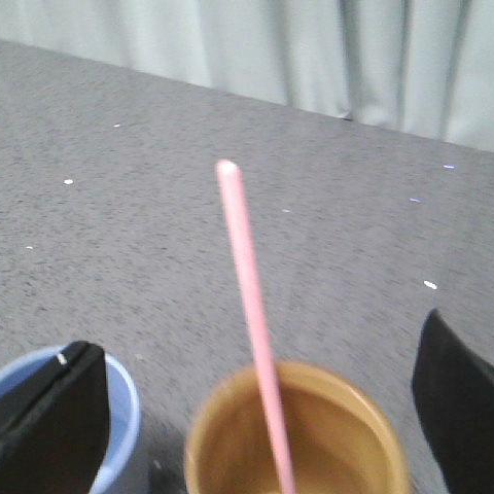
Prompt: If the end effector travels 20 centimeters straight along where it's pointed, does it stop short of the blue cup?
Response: No.

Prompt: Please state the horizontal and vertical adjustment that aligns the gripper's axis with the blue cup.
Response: Left 5.7 centimeters, down 10.1 centimeters.

